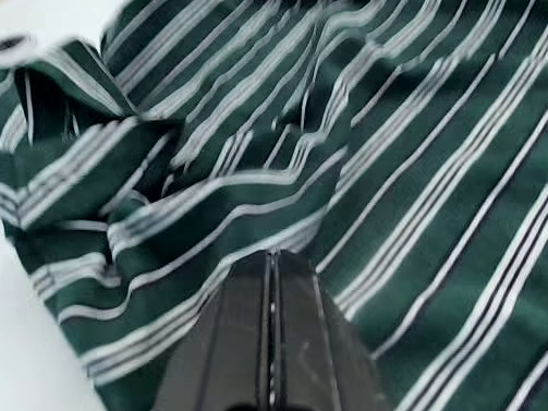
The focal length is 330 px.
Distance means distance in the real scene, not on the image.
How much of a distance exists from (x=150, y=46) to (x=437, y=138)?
0.606 feet

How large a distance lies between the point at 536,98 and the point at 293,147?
122 millimetres

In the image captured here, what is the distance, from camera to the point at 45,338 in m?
0.14

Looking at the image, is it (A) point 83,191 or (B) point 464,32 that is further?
(B) point 464,32

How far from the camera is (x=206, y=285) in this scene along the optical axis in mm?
109

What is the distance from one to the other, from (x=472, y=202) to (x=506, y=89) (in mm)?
76

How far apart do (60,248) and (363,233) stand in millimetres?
118

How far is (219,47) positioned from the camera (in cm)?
22.5

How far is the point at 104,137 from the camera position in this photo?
0.478ft

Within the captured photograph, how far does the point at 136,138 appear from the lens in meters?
0.15

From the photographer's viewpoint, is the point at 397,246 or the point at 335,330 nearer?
the point at 335,330

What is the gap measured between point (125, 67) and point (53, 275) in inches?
6.03

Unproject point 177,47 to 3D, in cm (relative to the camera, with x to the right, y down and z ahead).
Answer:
(-6.5, -10.5, 22.3)

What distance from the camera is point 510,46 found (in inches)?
7.60

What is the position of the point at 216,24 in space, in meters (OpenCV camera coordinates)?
(-0.040, -0.125, 0.234)

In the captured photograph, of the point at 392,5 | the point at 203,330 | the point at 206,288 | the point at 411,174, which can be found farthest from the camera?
the point at 392,5

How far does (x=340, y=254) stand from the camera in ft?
0.43

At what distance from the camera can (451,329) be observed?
11.2 centimetres

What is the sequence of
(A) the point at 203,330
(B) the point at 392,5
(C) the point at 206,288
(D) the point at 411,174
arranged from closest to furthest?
(A) the point at 203,330 → (C) the point at 206,288 → (D) the point at 411,174 → (B) the point at 392,5

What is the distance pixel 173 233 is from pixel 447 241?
104 mm

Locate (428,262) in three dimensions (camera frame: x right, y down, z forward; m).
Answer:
(0.058, 0.022, 0.126)

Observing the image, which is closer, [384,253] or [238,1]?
[384,253]

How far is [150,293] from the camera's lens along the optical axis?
0.11 m
